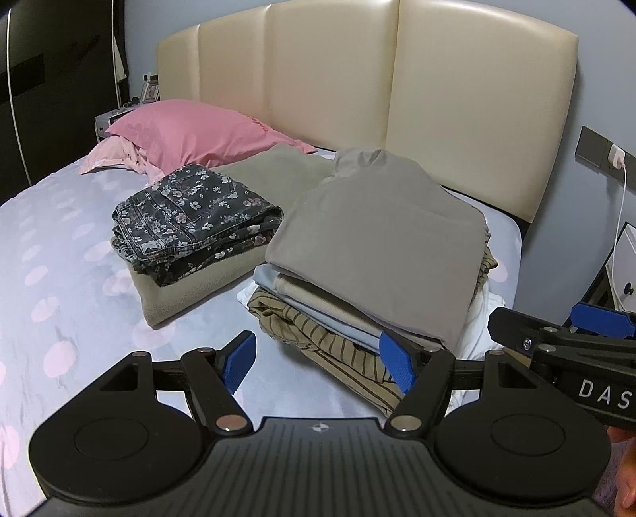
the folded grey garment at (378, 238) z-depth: 11.2 inches.
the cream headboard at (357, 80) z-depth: 27.5 inches.
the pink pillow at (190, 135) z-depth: 27.7 inches.
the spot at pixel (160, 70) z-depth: 47.7 inches.
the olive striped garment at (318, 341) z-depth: 10.8 inches.
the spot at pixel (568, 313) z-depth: 28.0 inches.
